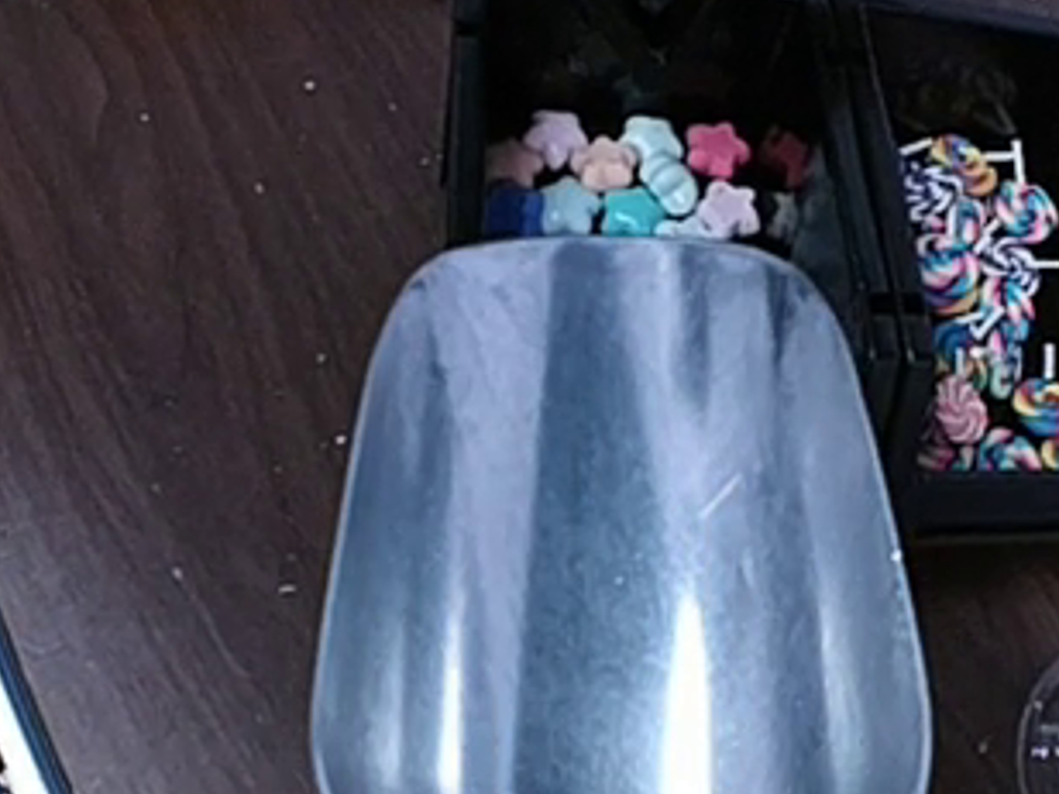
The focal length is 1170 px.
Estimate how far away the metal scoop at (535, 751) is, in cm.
10.8
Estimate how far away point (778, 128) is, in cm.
39.2
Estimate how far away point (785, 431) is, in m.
0.13
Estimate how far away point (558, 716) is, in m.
0.12
